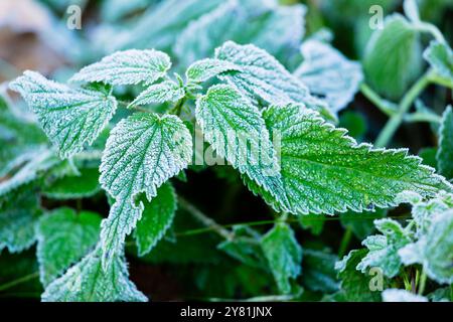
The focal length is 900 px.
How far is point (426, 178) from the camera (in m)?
0.364
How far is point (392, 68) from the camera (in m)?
0.553
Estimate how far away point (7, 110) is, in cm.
49.9
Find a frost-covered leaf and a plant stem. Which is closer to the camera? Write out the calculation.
Frost-covered leaf: pixel (139, 168), depth ≈ 36.2 cm
Plant stem: pixel (402, 111), depth ≈ 51.5 cm
Compare the depths: 36.2 < 51.5
Answer: frost-covered leaf
